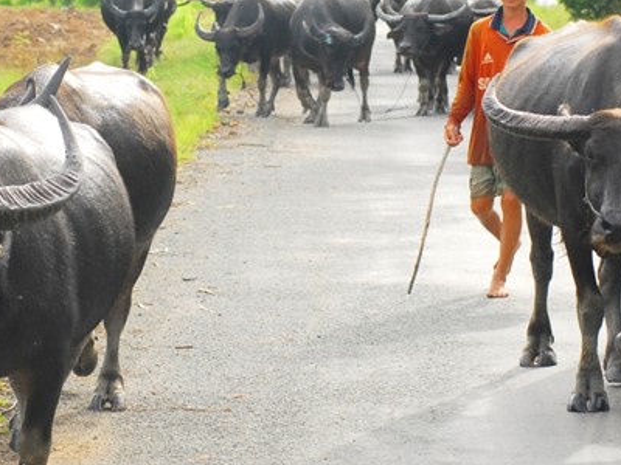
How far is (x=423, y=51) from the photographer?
23.0m

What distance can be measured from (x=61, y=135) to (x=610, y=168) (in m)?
2.45

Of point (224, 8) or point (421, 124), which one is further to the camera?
point (224, 8)

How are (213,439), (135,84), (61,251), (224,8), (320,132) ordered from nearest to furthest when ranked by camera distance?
(61,251)
(213,439)
(135,84)
(320,132)
(224,8)

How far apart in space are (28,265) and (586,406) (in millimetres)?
3072

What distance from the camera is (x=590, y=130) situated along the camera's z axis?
23.6 feet

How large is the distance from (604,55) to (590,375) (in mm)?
1597

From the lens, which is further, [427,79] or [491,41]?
[427,79]

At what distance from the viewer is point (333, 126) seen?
68.8 feet

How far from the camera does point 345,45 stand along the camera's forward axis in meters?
21.4

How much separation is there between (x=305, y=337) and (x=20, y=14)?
137ft

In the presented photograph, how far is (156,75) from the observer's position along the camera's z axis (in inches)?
1088

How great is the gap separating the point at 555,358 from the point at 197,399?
6.44 feet

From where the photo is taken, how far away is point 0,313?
17.6ft

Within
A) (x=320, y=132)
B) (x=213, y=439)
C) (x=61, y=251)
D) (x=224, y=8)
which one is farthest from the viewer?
(x=224, y=8)

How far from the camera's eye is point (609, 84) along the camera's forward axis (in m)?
7.64

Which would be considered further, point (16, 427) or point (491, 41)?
point (491, 41)

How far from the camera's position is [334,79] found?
70.1ft

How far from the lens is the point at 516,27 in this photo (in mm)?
9692

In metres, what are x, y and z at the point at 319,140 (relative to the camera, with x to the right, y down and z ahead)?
(0.10, -1.13, 19.28)

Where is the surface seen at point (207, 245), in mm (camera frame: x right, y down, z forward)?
(-781, 100, 11913)

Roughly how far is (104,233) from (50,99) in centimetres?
71

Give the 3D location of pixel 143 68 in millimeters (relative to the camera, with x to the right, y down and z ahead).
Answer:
(-2908, -2853, 27340)
